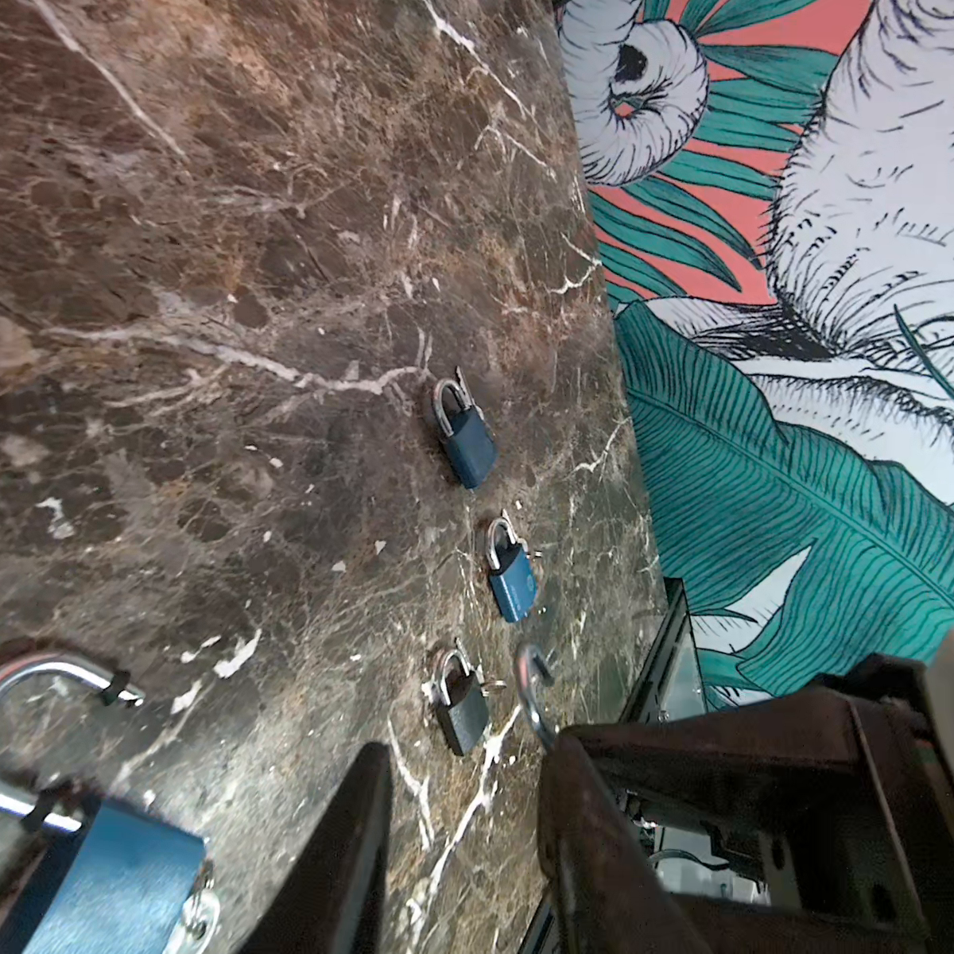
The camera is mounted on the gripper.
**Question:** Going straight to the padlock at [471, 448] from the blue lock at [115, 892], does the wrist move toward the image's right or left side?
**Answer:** Right

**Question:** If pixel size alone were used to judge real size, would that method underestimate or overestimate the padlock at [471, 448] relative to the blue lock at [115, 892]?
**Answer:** Underestimate

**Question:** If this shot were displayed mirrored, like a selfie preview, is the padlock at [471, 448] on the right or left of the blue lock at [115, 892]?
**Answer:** Left

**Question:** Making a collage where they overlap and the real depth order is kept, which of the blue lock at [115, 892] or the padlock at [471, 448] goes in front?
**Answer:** The blue lock

